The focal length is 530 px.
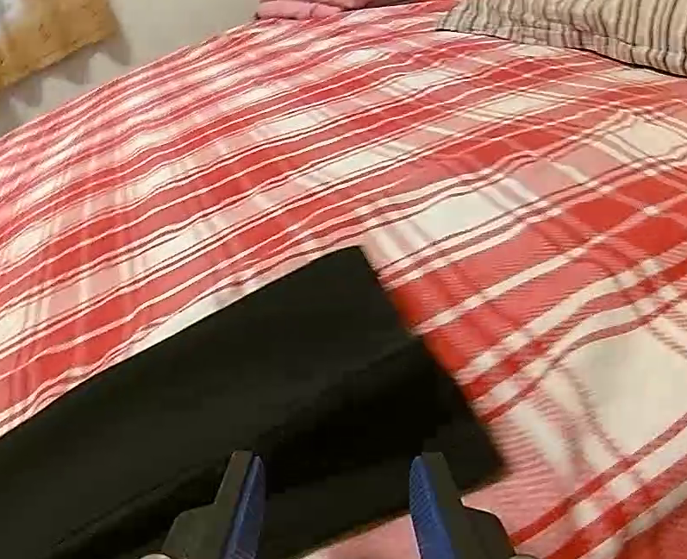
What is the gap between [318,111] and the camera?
1.927ft

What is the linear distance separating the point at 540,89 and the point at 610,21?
16.9 centimetres

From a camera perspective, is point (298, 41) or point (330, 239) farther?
point (298, 41)

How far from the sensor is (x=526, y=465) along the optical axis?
145 millimetres

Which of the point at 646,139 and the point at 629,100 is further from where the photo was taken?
the point at 629,100

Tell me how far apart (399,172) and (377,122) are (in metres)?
0.153

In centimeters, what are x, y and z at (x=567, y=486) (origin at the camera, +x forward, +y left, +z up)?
(13.6, -6.6, -5.9)

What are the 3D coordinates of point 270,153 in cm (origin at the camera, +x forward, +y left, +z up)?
(52.1, 7.3, 12.8)

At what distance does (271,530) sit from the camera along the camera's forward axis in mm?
149

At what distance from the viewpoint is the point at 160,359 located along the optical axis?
231mm

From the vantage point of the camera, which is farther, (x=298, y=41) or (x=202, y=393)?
(x=298, y=41)

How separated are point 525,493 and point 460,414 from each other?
0.124 ft

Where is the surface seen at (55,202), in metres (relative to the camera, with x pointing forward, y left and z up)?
(0.597, 0.363, 0.105)

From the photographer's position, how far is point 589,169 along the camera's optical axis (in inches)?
11.89

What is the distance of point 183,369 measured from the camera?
22.4cm

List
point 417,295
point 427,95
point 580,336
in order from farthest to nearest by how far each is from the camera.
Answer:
point 427,95 → point 417,295 → point 580,336

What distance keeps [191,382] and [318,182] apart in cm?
25.1

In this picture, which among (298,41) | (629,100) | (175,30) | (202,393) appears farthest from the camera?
(175,30)

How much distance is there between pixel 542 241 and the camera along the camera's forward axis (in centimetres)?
24.7

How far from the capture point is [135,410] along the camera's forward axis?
20.6 cm

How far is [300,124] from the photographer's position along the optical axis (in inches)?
22.30

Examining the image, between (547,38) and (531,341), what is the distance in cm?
60.4

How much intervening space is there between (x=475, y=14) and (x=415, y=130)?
417 mm
